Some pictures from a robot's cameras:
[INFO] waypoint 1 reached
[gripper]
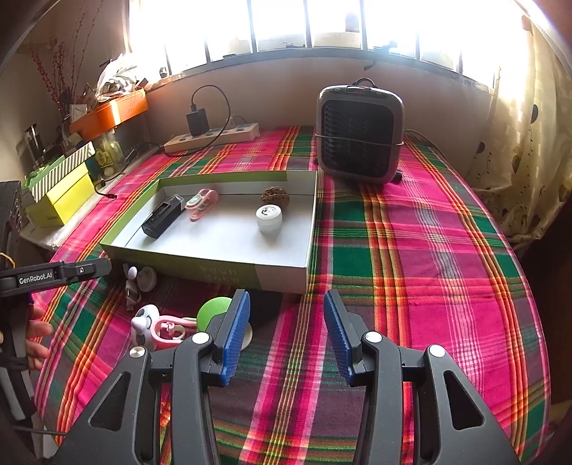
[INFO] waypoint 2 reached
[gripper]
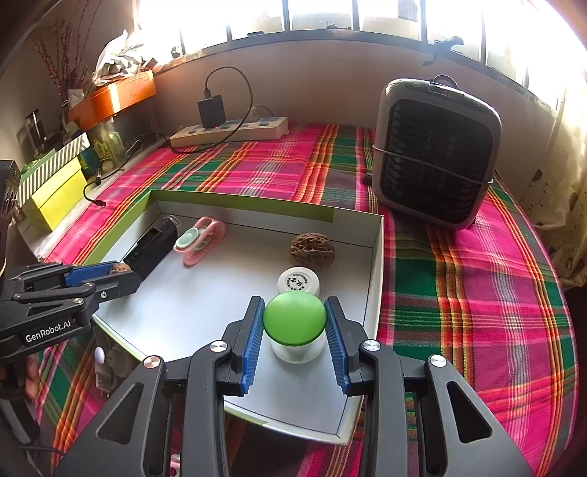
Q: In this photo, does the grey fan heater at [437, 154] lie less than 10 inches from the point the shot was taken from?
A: Yes
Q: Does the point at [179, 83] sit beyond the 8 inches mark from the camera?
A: Yes
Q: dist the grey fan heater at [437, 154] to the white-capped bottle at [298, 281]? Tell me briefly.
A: Best guess: 6 inches.
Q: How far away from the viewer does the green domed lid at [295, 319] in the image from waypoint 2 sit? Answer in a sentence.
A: It's roughly 4 inches from the lens.
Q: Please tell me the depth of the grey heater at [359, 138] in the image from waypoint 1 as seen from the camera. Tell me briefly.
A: Roughly 10 inches.
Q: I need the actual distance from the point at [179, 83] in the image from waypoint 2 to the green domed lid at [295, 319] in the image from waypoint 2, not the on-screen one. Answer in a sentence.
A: I get 24 inches.
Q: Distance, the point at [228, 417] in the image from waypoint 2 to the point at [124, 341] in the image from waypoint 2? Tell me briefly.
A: roughly 4 inches
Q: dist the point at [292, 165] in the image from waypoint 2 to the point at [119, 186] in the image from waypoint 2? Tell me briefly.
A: Roughly 13 inches in a straight line.
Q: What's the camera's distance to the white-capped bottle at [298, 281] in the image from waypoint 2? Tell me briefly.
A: 6 inches.
